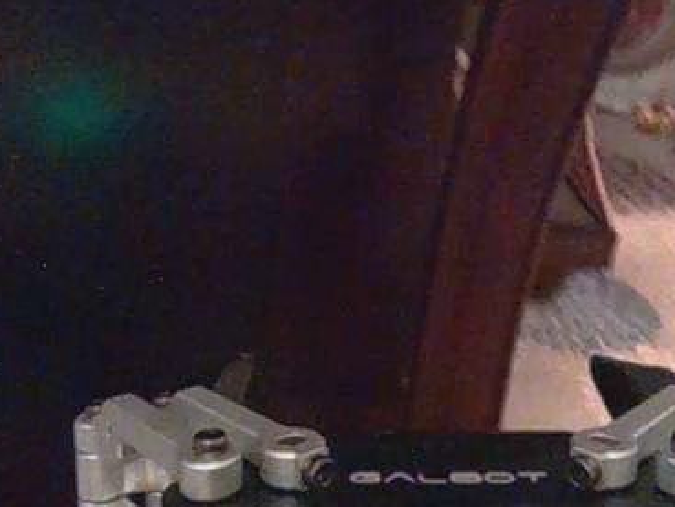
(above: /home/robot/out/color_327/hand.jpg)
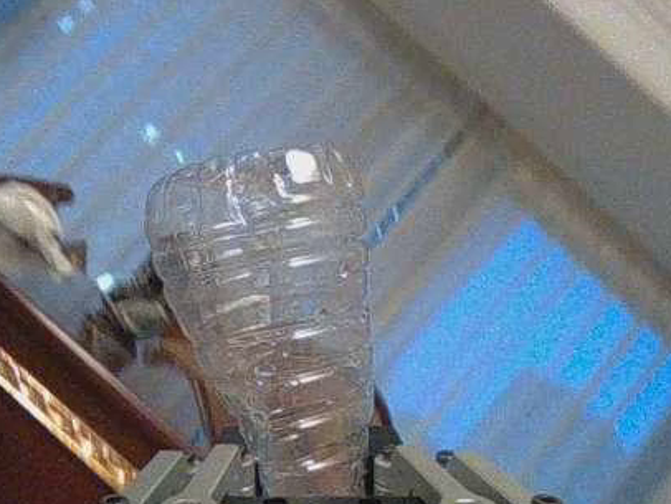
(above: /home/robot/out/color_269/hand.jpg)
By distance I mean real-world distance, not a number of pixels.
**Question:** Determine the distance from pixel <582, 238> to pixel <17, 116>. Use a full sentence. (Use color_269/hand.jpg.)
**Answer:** Measured point to point, pixel <582, 238> and pixel <17, 116> are 234.5 centimetres apart.

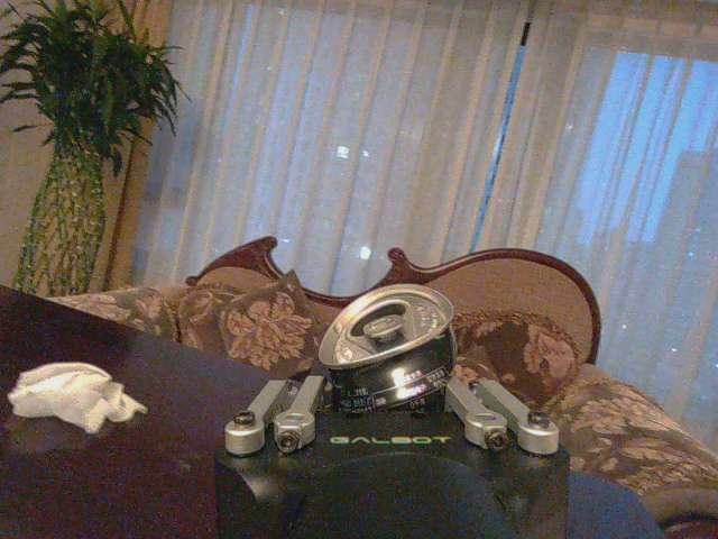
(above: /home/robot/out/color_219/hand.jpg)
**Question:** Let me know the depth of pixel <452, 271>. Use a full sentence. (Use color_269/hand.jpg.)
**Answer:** In camera coordinates, pixel <452, 271> has a depth of 268.3 centimetres.

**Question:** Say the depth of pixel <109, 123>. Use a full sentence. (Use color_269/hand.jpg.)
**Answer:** The photo places pixel <109, 123> at a depth of 251.6 centimetres.

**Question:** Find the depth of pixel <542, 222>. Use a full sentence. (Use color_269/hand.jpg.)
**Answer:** Pixel <542, 222> appears at a camera distance of 278.4 centimetres.

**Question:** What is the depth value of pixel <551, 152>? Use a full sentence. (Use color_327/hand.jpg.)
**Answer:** The camera is separated from pixel <551, 152> by 40.9 centimetres.

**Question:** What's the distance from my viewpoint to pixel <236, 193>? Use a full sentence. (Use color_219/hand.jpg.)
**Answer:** Looking through the camera, pixel <236, 193> is about 266.0 centimetres away.

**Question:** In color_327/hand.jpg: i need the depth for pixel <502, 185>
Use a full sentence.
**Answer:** From the lens, pixel <502, 185> is about 42.3 centimetres away.

